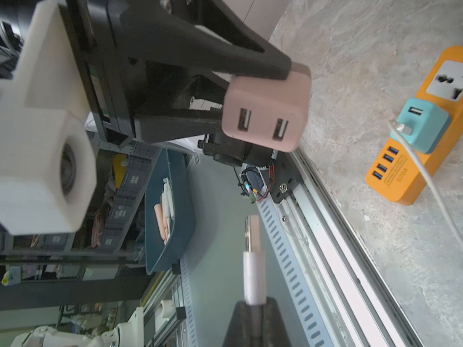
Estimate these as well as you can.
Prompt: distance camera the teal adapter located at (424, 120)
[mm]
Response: The teal adapter located at (424, 120) sits about 233 mm away.

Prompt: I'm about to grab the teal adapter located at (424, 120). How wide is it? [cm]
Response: roughly 4.6 cm

